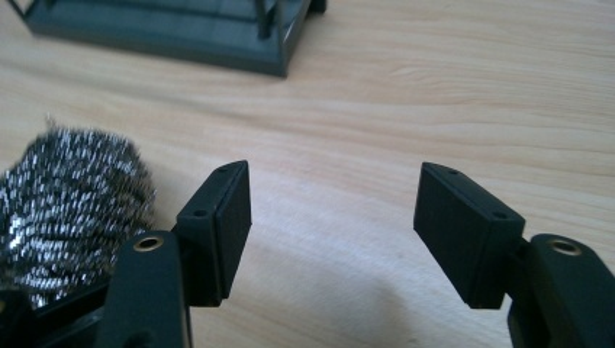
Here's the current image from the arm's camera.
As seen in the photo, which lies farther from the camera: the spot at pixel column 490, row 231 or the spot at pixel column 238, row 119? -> the spot at pixel column 238, row 119
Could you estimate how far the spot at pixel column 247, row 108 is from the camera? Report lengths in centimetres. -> 19.0 cm
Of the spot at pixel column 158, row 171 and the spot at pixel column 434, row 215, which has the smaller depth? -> the spot at pixel column 434, row 215
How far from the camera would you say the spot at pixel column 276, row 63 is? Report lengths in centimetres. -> 19.7 cm
